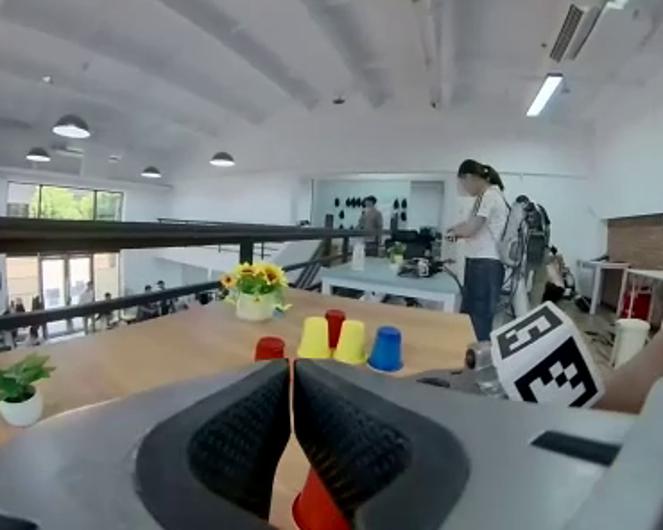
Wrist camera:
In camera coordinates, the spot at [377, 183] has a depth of 19 feet.
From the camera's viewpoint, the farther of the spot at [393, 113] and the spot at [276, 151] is the spot at [276, 151].
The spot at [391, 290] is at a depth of 5 feet.
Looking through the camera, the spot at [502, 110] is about 13 feet away.
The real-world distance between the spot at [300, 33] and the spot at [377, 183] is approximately 11 feet.
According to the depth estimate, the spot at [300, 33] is 10 feet from the camera.
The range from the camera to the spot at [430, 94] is 13 feet.
